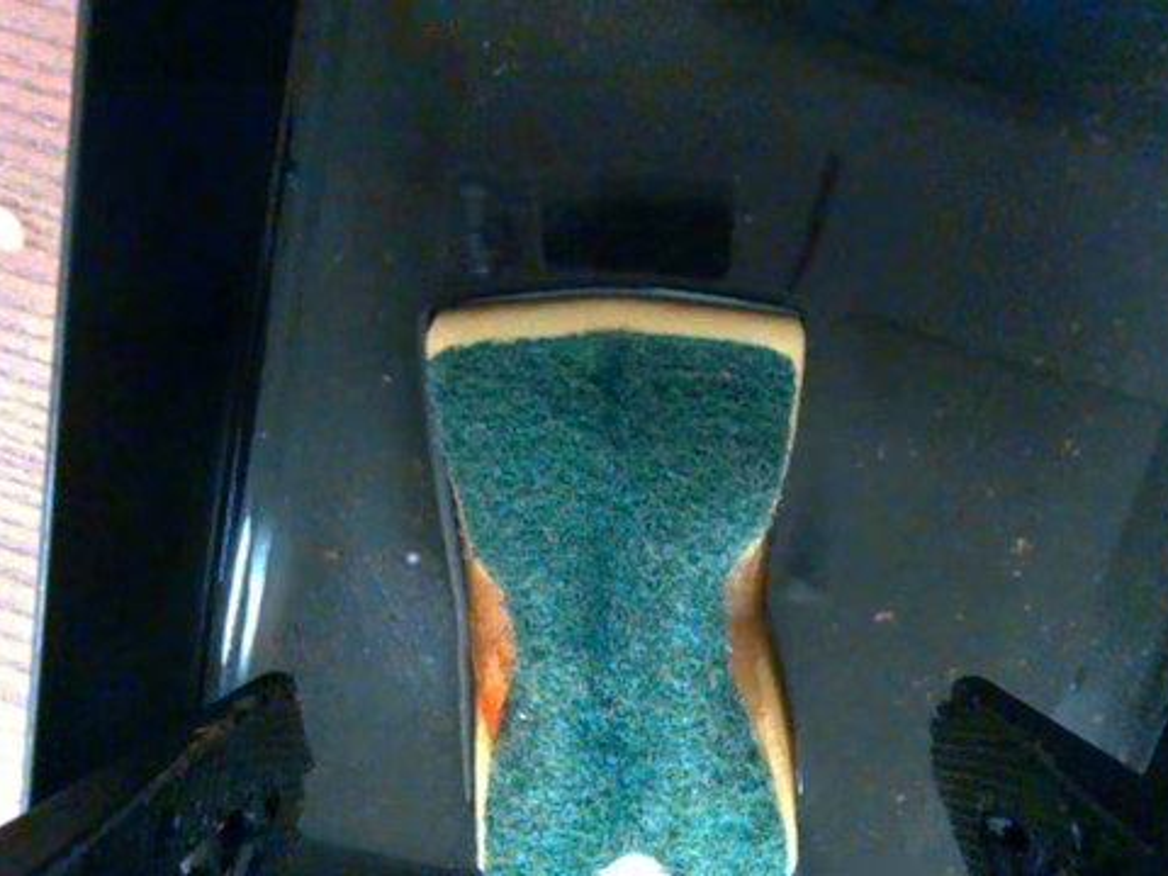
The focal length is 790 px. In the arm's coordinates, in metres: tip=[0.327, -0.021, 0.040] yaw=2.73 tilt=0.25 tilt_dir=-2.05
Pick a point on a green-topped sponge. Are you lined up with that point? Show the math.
Green-topped sponge: pixel (616, 585)
Going straight down, the gripper lands at: (612, 648)
Error right in the picture ≈ 0.000 m
Error up in the picture ≈ 0.009 m
Picture right, in the arm's axes = (cos(yaw), sin(yaw)) = (cos(2.73), sin(2.73)) = (-0.916, 0.400)
Picture up, in the arm's axes = (-sin(yaw), cos(yaw)) = (-0.400, -0.916)
Move = error right * picture right + error up * picture up = 0.000 * (-0.916, 0.400) + 0.009 * (-0.400, -0.916) = (-0.004, -0.008) m
Goal = tip + move = (0.327, -0.021) + (-0.004, -0.008) = (0.323, -0.029) m
Distance to move = sqrt((-0.004)^2 + (-0.008)^2) = 0.009 m
Lined up (within 0.02 m)? 0.009 < 0.02, so yes
